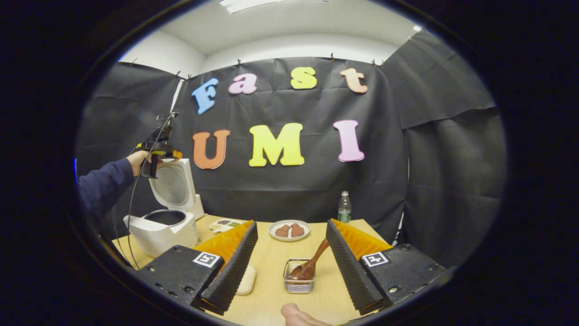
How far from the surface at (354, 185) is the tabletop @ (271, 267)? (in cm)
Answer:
67.8 cm
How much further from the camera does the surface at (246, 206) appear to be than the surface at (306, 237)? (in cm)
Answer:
28.6 cm
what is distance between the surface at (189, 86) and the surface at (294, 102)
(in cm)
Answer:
104.0 cm
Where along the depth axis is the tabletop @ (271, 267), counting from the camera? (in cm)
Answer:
36.2 cm
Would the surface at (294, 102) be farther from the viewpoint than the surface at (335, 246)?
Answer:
yes
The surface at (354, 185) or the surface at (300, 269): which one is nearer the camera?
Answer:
the surface at (300, 269)
